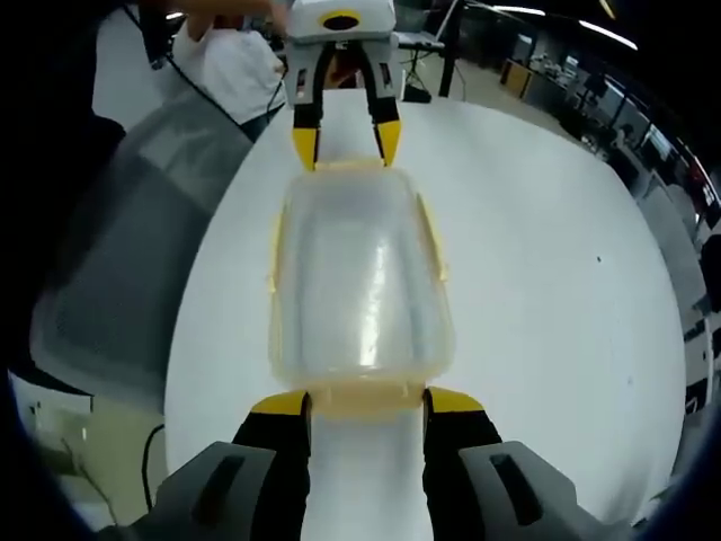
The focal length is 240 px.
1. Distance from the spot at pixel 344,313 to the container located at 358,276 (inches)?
Approx. 1.4 inches.
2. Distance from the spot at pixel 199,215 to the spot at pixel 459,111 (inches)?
Approx. 23.1 inches.
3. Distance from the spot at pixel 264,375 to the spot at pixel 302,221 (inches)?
Approx. 6.1 inches.
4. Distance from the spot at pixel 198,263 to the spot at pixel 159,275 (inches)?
Approx. 2.3 inches.
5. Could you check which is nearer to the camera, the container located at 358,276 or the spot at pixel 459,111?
The container located at 358,276.
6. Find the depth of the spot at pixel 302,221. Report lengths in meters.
Approx. 0.234 meters.
